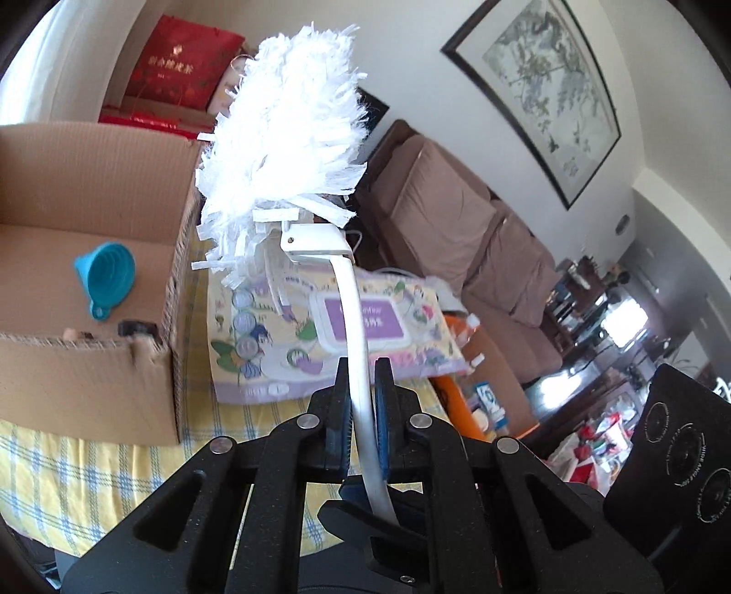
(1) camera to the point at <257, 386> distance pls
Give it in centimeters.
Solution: about 21.5 cm
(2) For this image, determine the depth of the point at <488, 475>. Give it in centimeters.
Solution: about 6.4 cm
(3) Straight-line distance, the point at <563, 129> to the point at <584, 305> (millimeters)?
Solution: about 1915 mm
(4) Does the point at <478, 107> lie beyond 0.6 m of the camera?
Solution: yes
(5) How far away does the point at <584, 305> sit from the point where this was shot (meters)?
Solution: about 2.316 m
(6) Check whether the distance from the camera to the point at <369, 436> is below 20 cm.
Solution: yes
